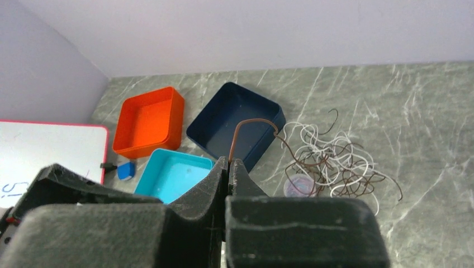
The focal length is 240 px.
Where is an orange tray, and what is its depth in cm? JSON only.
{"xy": [150, 118], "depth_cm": 75.1}
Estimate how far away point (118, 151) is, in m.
0.655
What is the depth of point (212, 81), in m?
0.738
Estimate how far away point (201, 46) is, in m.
0.672
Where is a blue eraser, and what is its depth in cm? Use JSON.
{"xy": [126, 170], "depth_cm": 66.5}
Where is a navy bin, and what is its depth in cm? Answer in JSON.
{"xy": [236, 104], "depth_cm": 66.2}
